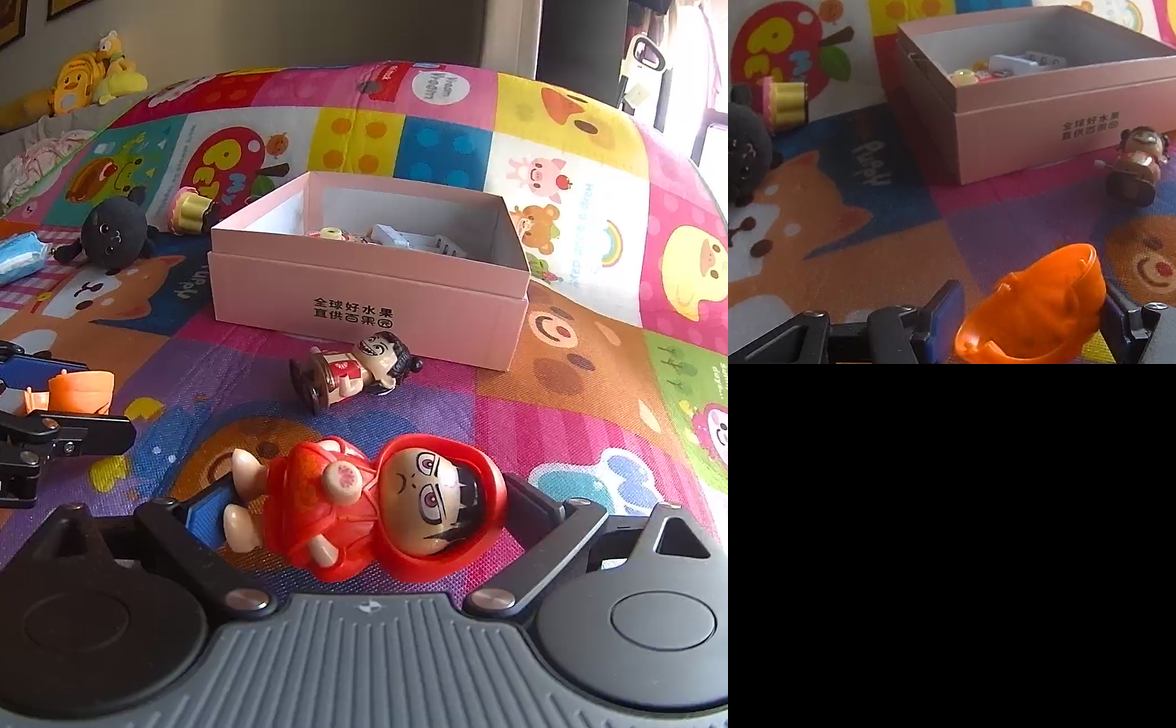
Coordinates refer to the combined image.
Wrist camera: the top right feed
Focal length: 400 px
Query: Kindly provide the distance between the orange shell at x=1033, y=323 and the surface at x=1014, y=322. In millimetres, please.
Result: 7
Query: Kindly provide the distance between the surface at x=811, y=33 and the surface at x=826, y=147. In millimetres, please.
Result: 159
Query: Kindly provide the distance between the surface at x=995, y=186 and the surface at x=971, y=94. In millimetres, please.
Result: 64
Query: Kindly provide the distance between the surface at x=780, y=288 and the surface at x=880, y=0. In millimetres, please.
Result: 334
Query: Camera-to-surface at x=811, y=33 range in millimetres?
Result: 402
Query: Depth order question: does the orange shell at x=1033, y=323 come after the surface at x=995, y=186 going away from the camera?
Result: No.
